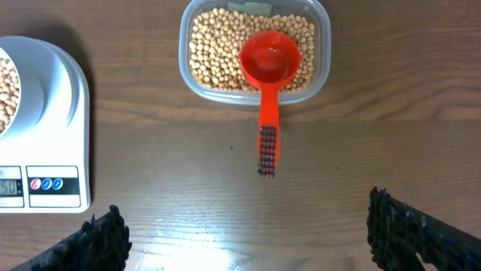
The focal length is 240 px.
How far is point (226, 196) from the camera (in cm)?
32.5
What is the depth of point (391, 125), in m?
0.324
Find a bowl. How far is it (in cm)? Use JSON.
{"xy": [28, 111], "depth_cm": 26.1}
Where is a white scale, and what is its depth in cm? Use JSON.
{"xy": [43, 155], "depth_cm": 30.6}
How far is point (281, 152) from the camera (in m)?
0.325
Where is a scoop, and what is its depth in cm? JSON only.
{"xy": [269, 55], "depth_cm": 27.3}
